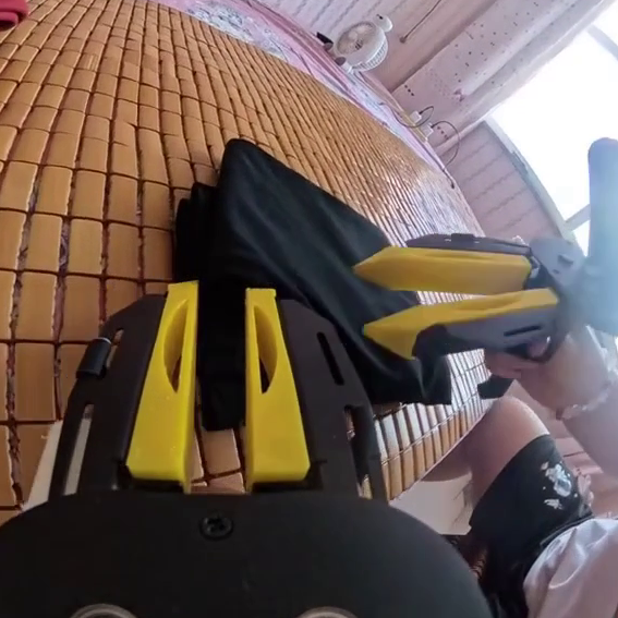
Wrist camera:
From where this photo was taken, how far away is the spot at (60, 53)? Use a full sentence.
From the viewpoint of this photo, the spot at (60, 53) is 0.213 m away.
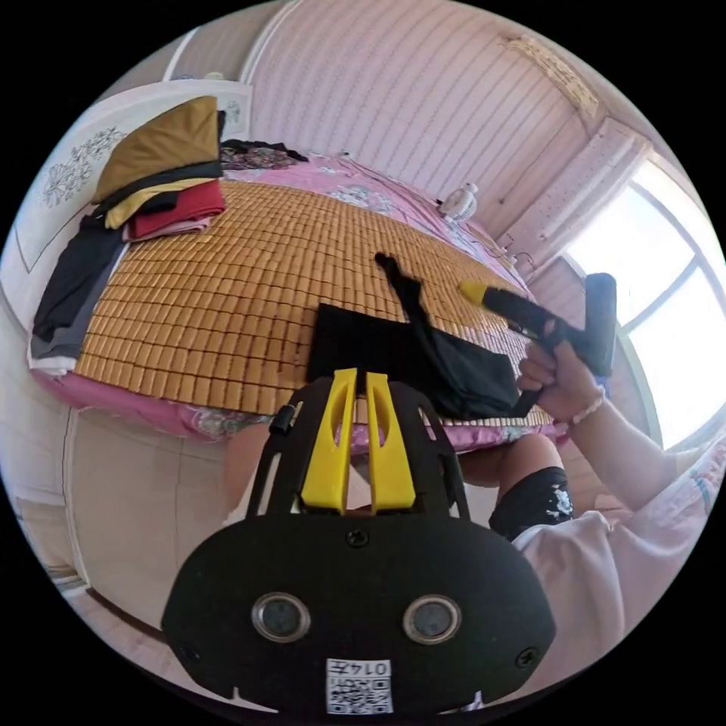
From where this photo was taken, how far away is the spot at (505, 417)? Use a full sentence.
From the viewpoint of this photo, the spot at (505, 417) is 0.547 m away.
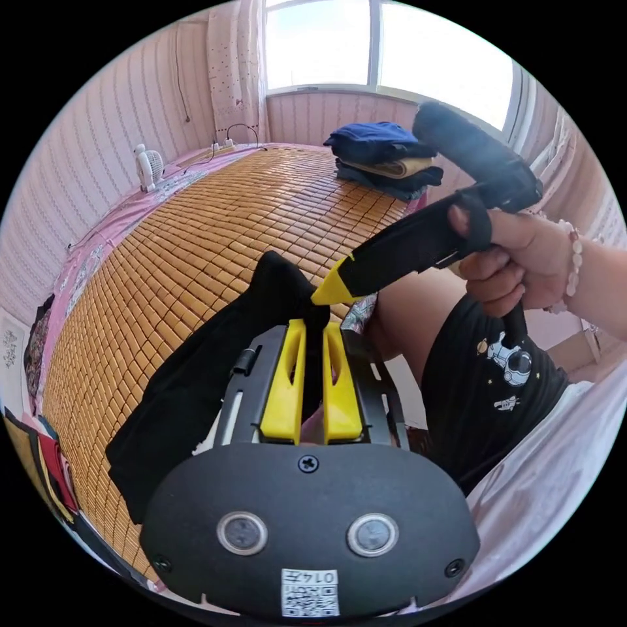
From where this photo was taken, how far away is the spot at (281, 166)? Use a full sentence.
From the viewpoint of this photo, the spot at (281, 166) is 0.696 m away.
